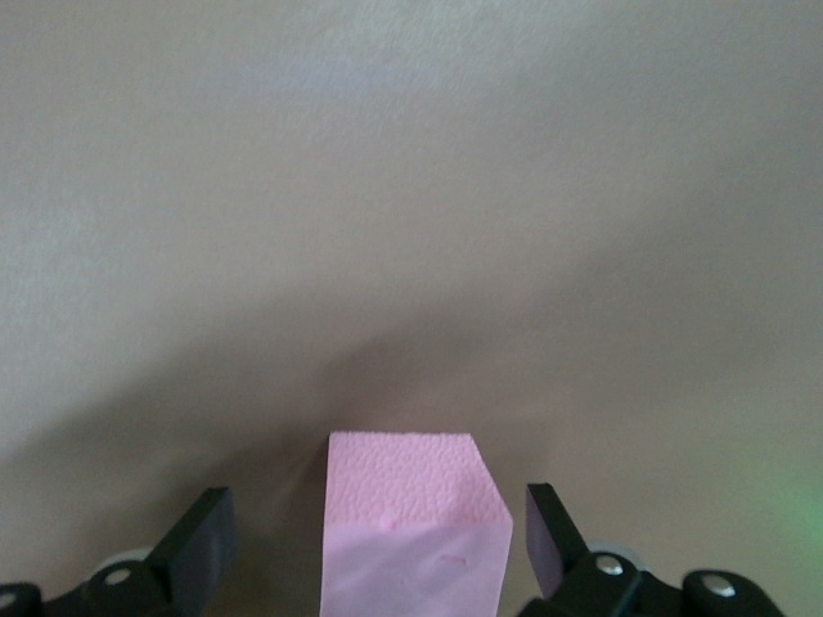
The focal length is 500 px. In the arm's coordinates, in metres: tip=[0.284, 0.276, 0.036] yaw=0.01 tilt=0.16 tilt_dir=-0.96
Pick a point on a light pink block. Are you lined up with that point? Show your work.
Light pink block: at (418, 519)
Spot straight below the gripper: (381, 486)
Offset right in the picture ≈ 0.011 m
Offset up in the picture ≈ -0.004 m
Picture right, in the arm's axes = (cos(yaw), sin(yaw)) = (cos(0.01), sin(0.01)) = (1.000, 0.010)
Picture up, in the arm's axes = (-sin(yaw), cos(yaw)) = (-0.010, 1.000)
Move = offset right × picture right + offset up × picture up = 0.011 × (1.000, 0.010) + (-0.004) × (-0.010, 1.000) = (0.011, -0.004) m
New position = tip + move = (0.284, 0.276) + (0.011, -0.004) = (0.295, 0.272) m
Distance to move = √(0.011² + (-0.004)²) = 0.012 m
Lined up (within 0.02 m)? 0.012 < 0.02, so yes
